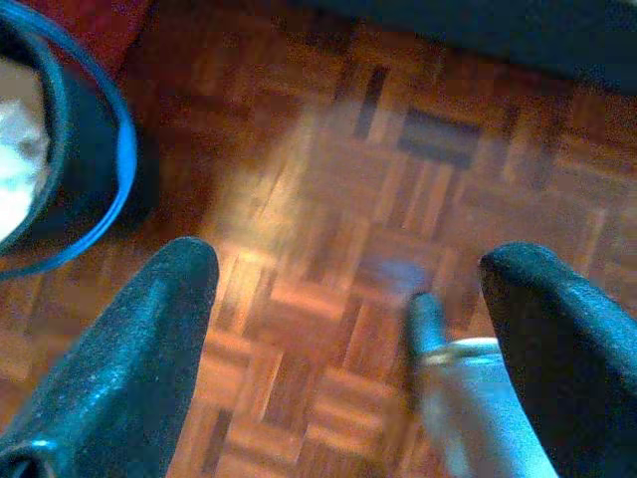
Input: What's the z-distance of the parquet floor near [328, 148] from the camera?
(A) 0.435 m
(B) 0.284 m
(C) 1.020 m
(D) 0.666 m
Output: (D) 0.666 m
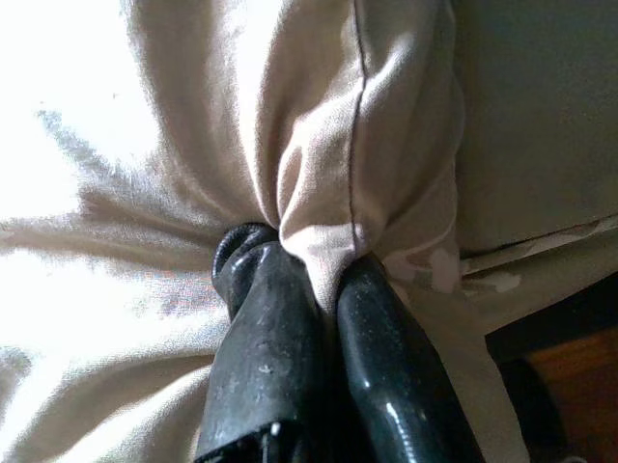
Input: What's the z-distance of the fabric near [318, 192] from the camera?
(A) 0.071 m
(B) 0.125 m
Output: (A) 0.071 m
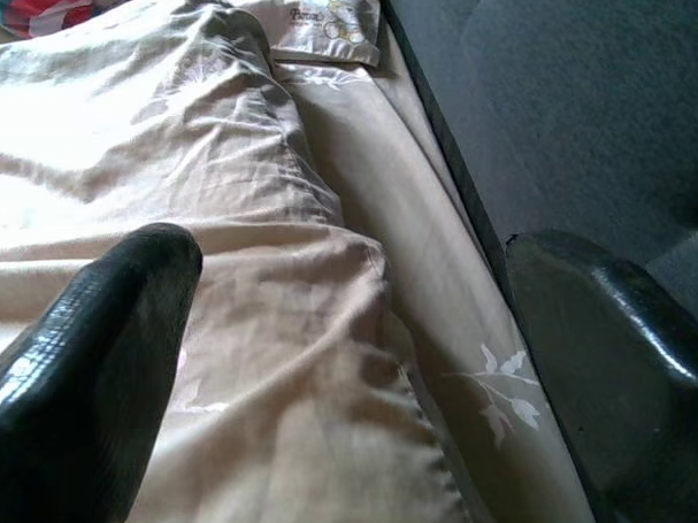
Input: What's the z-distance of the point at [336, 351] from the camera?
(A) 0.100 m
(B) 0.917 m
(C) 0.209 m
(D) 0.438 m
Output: (C) 0.209 m
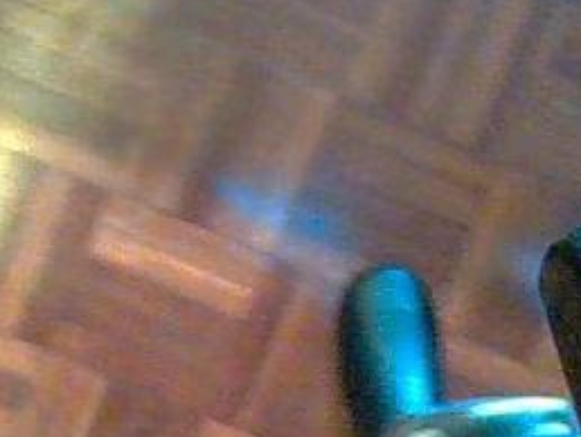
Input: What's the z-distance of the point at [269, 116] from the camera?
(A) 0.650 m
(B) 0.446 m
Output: (A) 0.650 m
